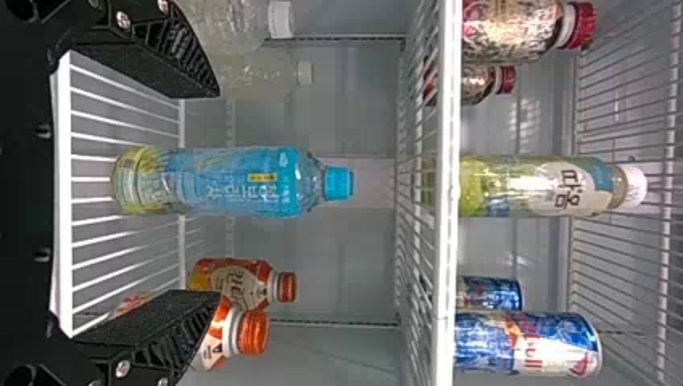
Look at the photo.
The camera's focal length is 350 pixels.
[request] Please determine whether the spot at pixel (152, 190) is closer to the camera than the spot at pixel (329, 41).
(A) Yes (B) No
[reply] A
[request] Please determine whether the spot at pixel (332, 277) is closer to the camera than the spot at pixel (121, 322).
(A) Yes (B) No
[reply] B
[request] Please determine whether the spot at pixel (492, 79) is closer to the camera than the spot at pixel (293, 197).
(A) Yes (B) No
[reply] B
